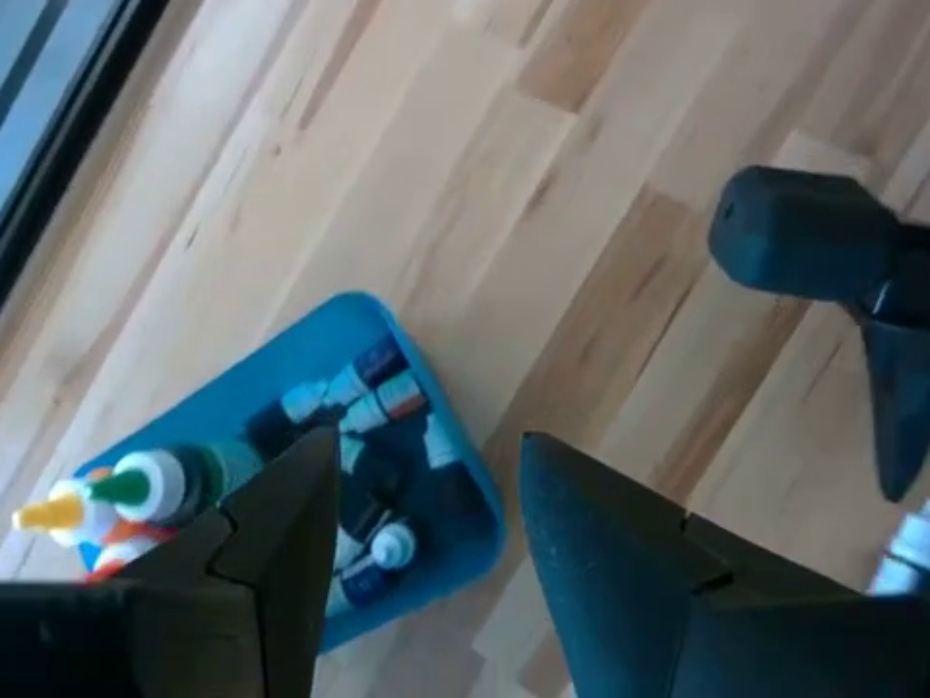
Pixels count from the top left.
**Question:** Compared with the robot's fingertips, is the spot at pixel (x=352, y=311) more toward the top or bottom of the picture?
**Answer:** Top

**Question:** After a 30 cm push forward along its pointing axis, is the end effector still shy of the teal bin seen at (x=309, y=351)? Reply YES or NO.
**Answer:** NO

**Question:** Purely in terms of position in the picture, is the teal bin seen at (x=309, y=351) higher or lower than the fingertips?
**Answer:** Higher

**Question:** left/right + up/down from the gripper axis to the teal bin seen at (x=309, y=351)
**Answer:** 4.6 cm to the left and 4.4 cm down

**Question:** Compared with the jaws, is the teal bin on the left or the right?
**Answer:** Left

